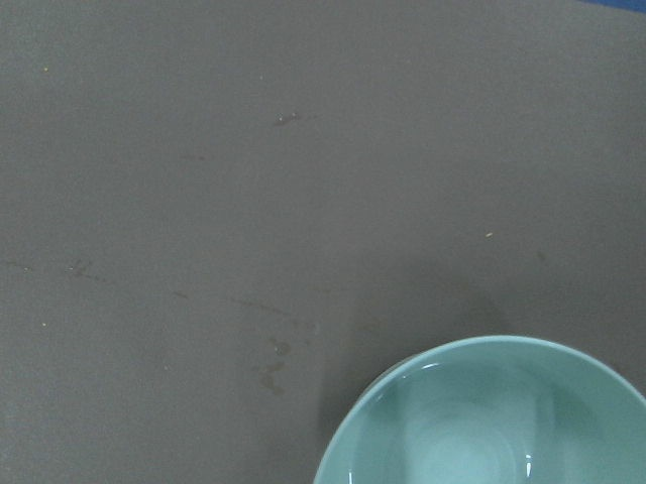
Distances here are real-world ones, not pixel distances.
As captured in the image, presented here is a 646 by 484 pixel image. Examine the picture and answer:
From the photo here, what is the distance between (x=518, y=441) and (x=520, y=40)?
0.539 ft

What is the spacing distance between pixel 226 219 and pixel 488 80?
0.406 feet

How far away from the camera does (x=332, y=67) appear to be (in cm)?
19.5

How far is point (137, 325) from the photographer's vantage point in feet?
0.61

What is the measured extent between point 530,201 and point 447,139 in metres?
0.04

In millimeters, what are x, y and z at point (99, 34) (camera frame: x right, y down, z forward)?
(-92, -86, 191)

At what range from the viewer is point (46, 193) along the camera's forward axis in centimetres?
18.7

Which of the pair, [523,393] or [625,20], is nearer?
[523,393]

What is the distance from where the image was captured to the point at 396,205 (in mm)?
193

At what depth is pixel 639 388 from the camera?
0.639 ft

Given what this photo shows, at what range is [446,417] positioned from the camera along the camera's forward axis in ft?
0.60

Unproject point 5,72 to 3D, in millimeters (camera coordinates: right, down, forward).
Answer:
(-129, -70, 189)

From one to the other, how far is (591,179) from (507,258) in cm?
5.0

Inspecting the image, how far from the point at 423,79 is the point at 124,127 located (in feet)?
0.41

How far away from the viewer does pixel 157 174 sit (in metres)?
0.19

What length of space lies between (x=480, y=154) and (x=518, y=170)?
1.7cm

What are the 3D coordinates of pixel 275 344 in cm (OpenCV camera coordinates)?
(-1.9, 4.0, 18.8)

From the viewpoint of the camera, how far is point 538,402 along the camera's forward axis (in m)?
0.18

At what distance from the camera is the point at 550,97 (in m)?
0.20
